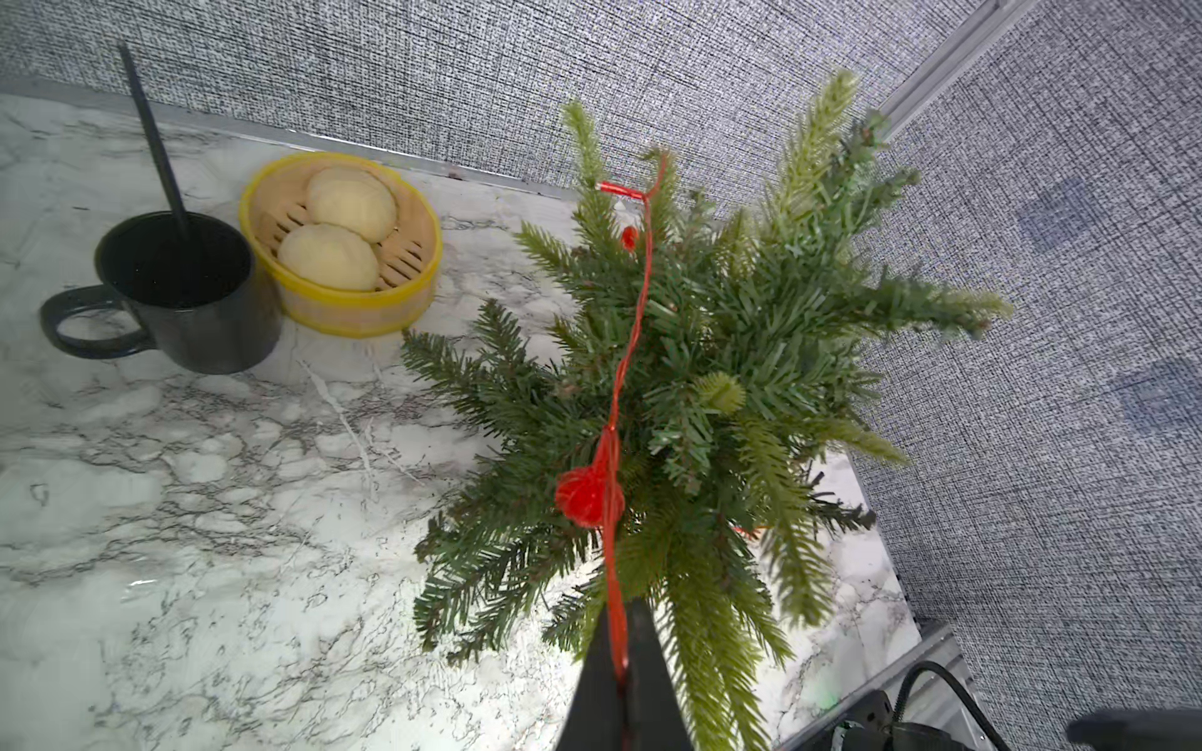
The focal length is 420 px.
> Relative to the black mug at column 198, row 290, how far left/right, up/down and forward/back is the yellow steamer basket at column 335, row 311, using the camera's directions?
0.088 m to the right, then 0.010 m down, then 0.036 m forward
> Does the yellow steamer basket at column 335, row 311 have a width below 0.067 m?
No
